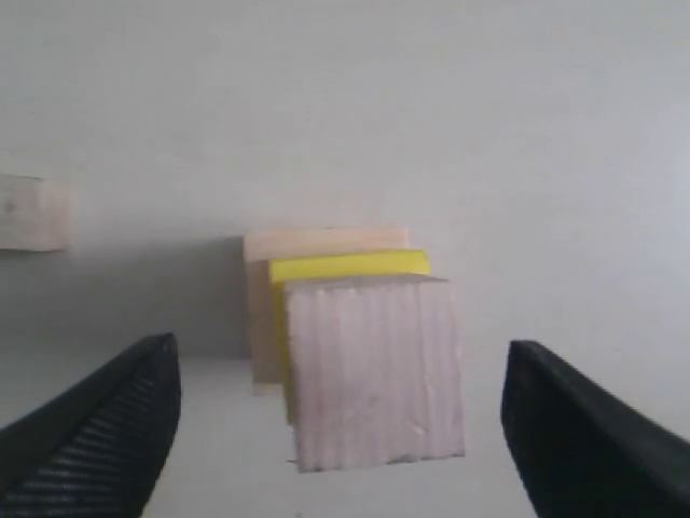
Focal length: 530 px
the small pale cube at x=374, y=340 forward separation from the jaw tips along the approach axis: 2.8 cm
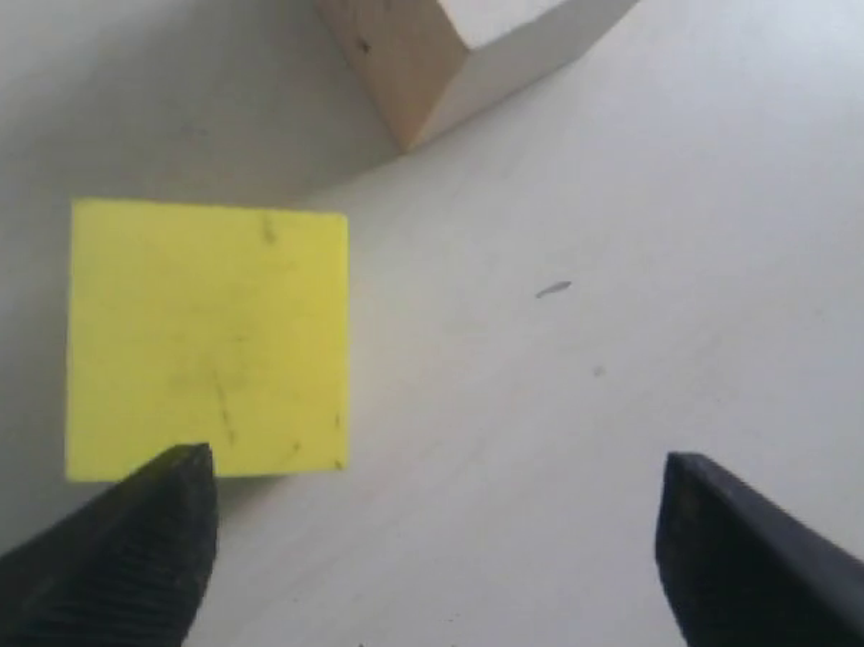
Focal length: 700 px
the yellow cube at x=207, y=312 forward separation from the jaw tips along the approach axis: 5.1 cm
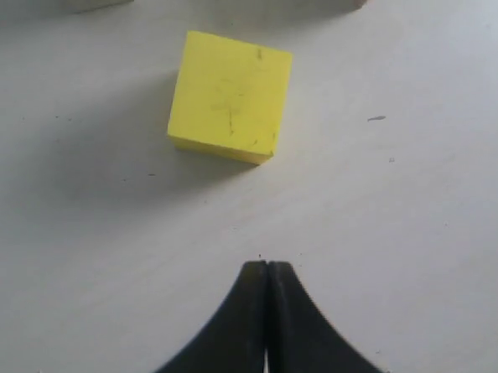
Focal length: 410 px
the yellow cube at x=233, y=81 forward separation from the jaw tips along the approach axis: 13.5 cm
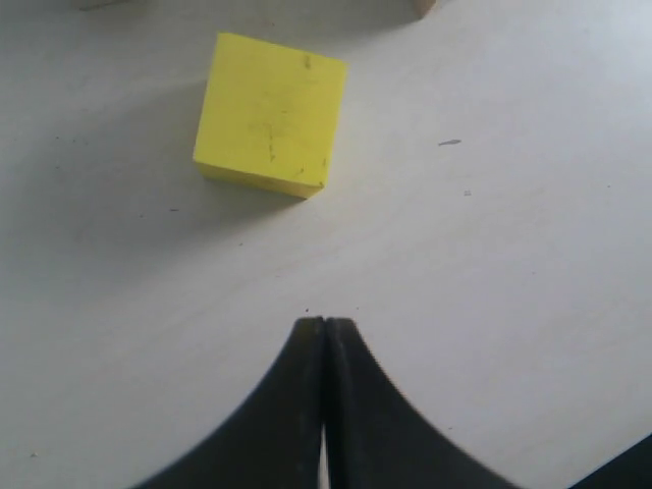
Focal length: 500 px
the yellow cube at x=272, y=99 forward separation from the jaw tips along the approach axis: 13.3 cm
